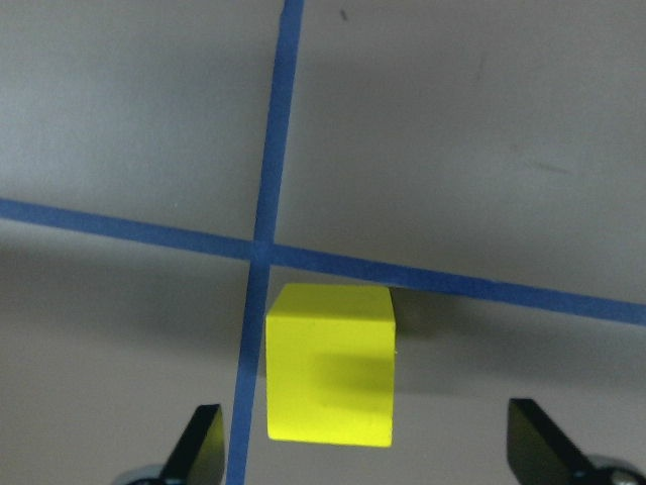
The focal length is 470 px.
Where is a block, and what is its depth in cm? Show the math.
Pixel: (330, 332)
Edge pixels: (266, 362), (393, 367)
Span in pixels = √((393 − 266)² + (367 − 362)²) = 127 px
True span ≈ 4.6 cm
Distance from the camera = focal length × true span / span in pixels = 470 × 4.6 / 127 = 17.0 cm
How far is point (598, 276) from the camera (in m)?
0.21
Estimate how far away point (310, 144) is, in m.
0.22
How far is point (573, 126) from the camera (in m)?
0.20
